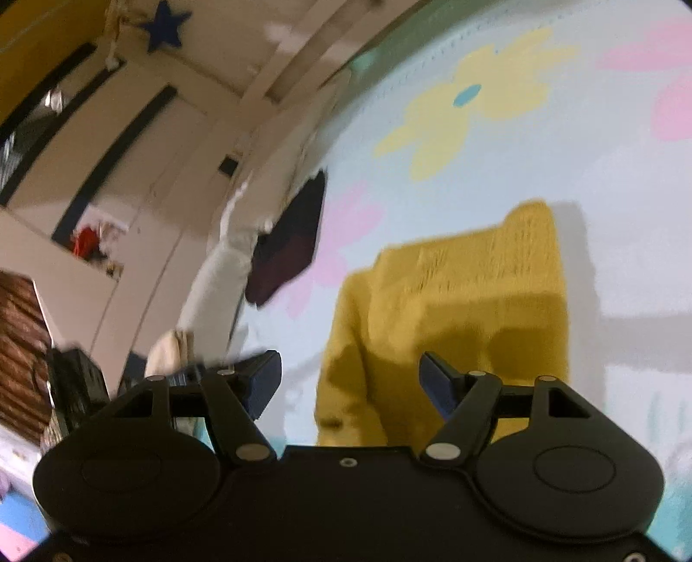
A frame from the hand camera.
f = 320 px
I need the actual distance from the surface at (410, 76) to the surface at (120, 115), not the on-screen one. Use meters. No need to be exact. 0.93 metres
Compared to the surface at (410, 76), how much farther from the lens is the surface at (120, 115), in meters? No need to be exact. 0.24 metres
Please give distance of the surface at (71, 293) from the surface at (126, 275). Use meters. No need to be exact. 0.18 metres
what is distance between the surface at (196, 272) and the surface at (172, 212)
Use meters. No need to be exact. 0.21 metres
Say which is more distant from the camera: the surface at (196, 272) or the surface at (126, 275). The surface at (196, 272)
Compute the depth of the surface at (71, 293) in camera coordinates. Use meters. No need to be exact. 0.64 metres
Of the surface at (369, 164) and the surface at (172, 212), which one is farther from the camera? The surface at (172, 212)
